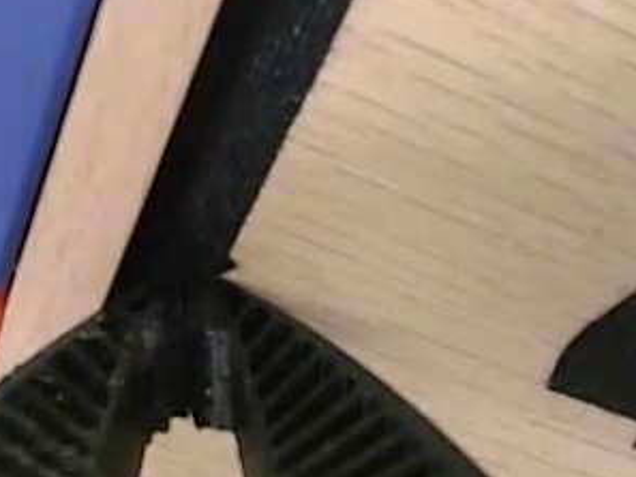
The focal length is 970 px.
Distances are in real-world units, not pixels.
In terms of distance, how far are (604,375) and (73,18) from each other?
79mm

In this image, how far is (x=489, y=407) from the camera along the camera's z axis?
130 millimetres

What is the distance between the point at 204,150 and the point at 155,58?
0.048 feet

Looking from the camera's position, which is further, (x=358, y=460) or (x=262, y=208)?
(x=262, y=208)

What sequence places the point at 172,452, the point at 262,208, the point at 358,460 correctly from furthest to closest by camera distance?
the point at 172,452
the point at 262,208
the point at 358,460

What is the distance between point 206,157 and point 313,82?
1.5 cm

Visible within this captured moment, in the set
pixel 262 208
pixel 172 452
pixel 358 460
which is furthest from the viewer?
pixel 172 452

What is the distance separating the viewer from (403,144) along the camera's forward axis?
4.25 inches

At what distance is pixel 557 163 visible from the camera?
4.31 inches

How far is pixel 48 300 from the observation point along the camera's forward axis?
11.3 cm

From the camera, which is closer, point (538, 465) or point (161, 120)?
point (161, 120)

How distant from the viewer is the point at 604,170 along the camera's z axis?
0.360ft

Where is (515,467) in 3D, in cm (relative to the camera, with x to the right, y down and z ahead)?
(2.6, 3.1, 13.6)

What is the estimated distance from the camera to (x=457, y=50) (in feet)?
0.33

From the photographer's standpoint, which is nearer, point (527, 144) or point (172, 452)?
point (527, 144)

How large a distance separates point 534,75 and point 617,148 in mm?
13

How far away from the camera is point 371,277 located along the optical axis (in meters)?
0.12

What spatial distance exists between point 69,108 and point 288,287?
3.6cm

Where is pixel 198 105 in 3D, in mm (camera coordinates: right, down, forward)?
(-13, -14, 105)

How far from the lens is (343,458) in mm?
95

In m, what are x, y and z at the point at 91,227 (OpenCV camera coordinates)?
(-0.025, -0.001, 0.107)

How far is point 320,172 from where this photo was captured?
0.11 m
